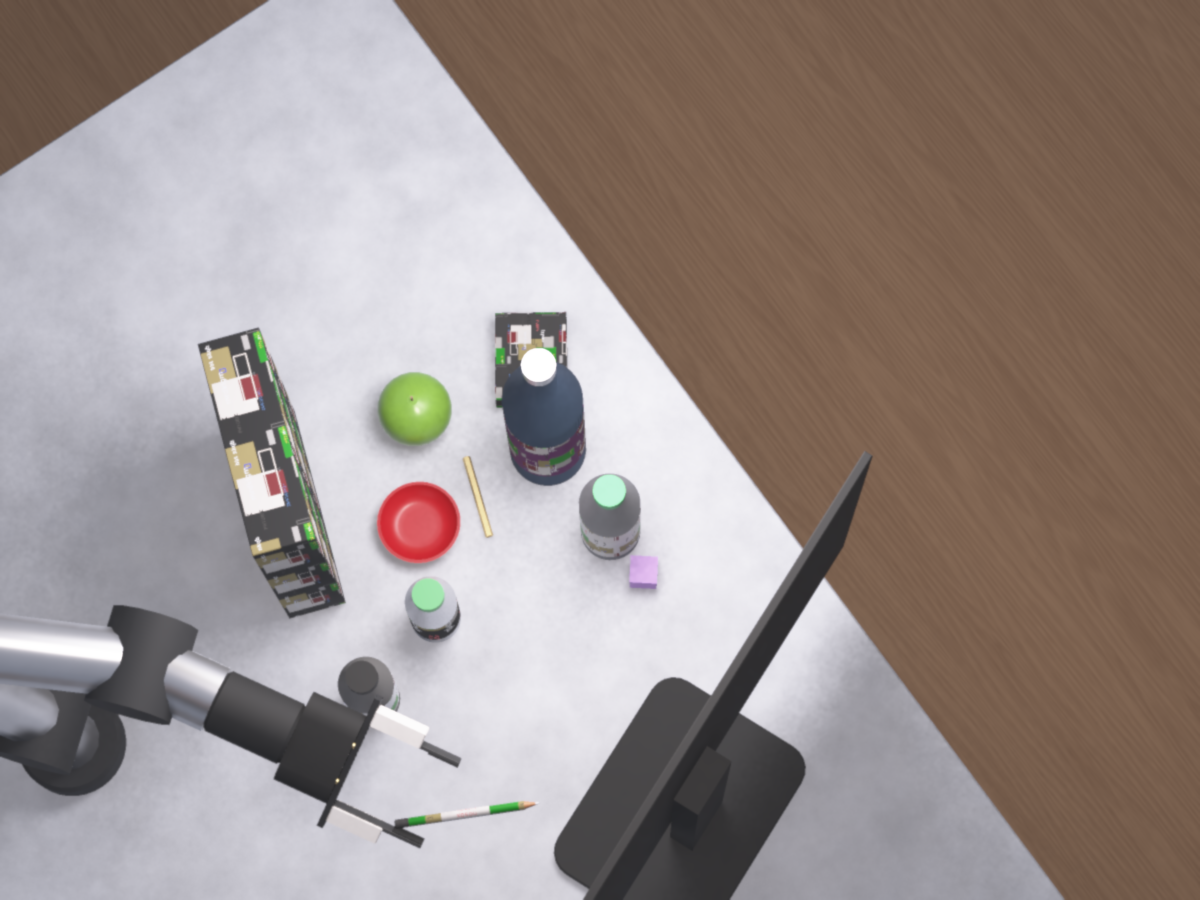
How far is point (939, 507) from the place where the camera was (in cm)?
370.2

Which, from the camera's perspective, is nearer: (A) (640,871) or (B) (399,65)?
(A) (640,871)

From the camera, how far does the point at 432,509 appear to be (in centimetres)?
288.2

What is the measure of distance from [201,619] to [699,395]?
3.435 feet

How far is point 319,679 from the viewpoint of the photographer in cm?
284.6

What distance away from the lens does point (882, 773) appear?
2817 millimetres

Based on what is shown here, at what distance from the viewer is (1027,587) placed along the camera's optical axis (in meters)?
3.675

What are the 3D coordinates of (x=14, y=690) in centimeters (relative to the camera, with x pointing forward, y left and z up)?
(257.8, 51.5, -21.2)

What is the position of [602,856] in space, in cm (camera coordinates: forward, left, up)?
(279.0, -0.2, -38.7)

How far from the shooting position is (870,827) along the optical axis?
280.4 cm

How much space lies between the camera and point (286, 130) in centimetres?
298.6

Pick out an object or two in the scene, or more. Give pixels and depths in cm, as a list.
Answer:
- pen (463, 814): 249.0 cm
- monitor (691, 798): 253.3 cm

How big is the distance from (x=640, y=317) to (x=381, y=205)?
85.2cm

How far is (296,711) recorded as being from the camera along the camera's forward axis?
247.5 centimetres

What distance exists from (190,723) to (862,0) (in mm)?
1762

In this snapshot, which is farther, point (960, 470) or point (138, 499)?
point (960, 470)

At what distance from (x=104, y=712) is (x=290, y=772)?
39.1 centimetres

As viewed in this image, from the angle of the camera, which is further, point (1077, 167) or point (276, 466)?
point (1077, 167)
